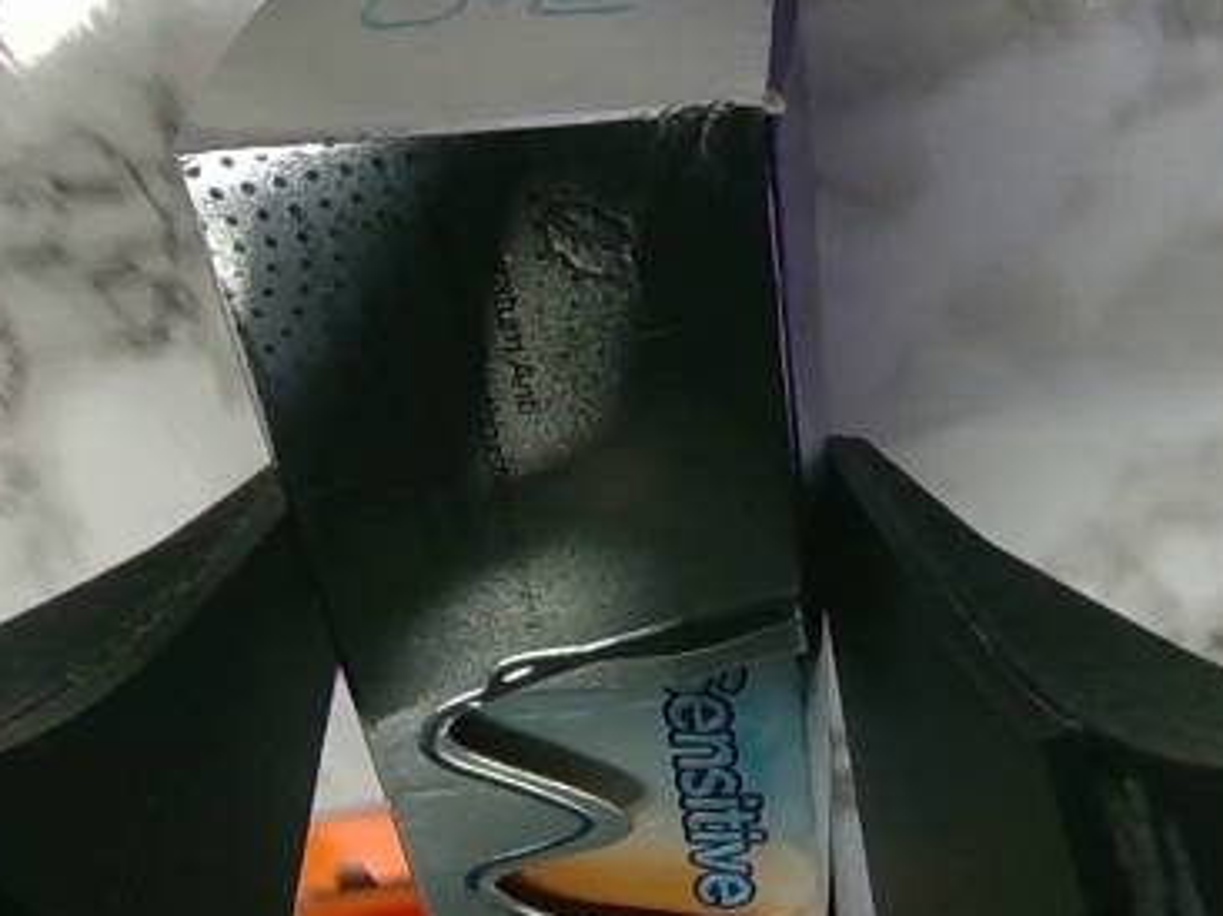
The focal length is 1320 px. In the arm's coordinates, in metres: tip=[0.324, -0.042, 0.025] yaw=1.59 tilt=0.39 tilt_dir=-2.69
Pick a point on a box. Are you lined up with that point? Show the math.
Box: pixel (499, 195)
Spot straight below the gripper: (584, 468)
Error right in the image ≈ 0.000 m
Error up in the image ≈ 0.047 m
Image right, in the arm's axes = (cos(yaw), sin(yaw)) = (cos(1.59), sin(1.59)) = (-0.019, 1.000)
Image up, in the arm's axes = (-sin(yaw), cos(yaw)) = (-1.000, -0.019)
Move = error right · image right + error up · image up = 0.000 · (-0.019, 1.000) + 0.047 · (-1.000, -0.019) = (-0.047, -0.001) m
New position = tip + move = (0.324, -0.042) + (-0.047, -0.001) = (0.277, -0.043) m
Length of the move = √((-0.047)² + (-0.001)²) = 0.047 m
Lined up (within 0.02 m)? 0.047 ≥ 0.02, so no
